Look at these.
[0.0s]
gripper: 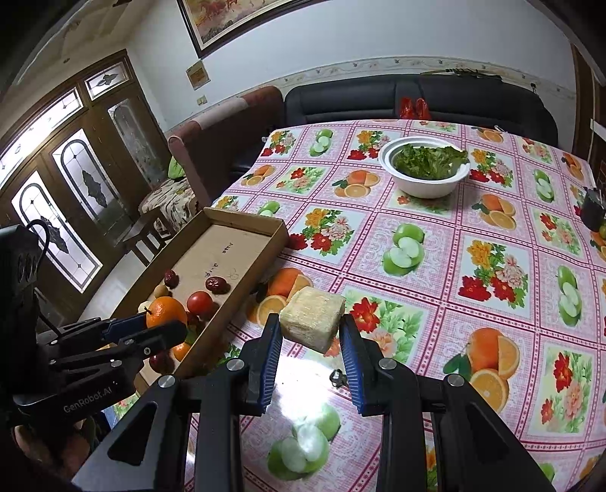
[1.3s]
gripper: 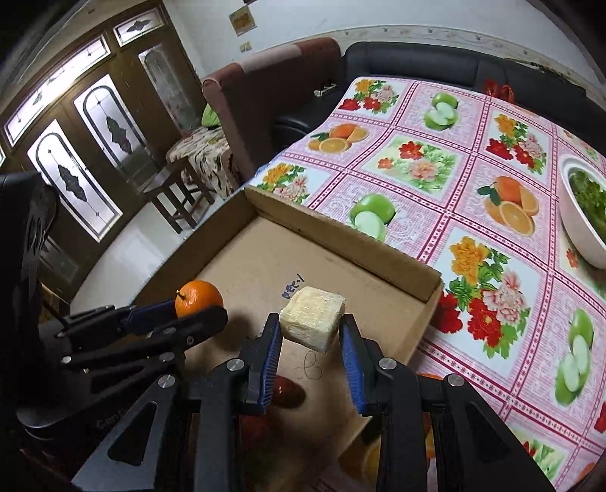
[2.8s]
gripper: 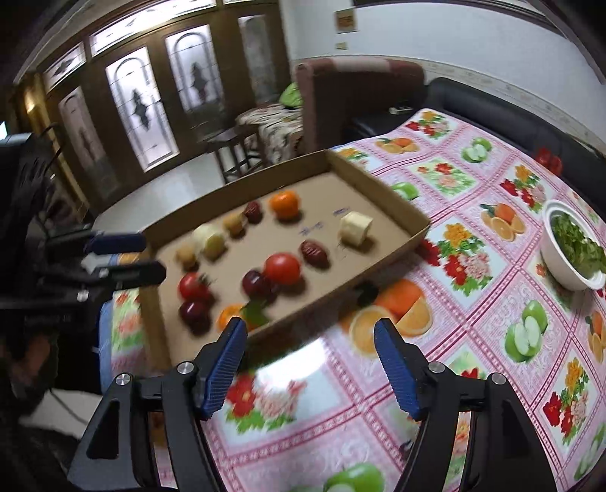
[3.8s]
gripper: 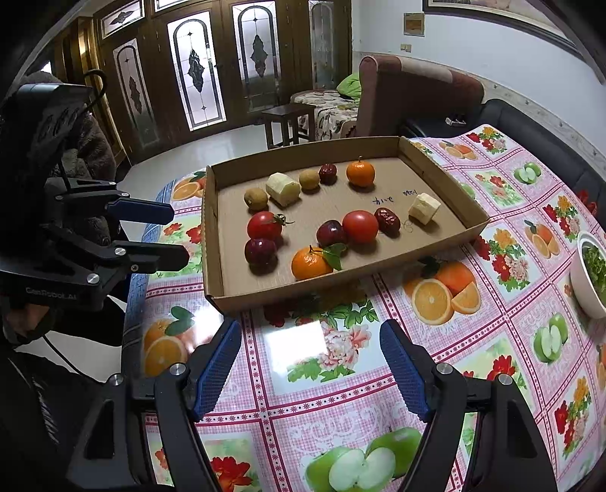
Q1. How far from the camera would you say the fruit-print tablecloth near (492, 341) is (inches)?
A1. 6.4

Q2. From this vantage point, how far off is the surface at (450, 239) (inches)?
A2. 7.8

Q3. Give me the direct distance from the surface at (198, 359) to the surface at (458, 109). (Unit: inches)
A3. 72.9

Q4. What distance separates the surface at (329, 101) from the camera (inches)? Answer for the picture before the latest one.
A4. 43.8

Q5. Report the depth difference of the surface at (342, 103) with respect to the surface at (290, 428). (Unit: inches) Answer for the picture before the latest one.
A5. 39.5

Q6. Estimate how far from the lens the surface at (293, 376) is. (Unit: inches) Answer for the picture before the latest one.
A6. 6.9

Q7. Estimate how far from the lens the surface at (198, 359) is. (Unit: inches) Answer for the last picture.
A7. 3.1

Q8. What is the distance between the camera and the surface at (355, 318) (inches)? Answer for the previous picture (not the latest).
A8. 8.0

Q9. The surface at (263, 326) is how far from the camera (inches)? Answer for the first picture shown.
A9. 10.2

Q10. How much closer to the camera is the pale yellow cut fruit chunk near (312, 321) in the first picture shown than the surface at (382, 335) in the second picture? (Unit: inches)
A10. 1.6

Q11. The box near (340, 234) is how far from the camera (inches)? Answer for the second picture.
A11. 6.8

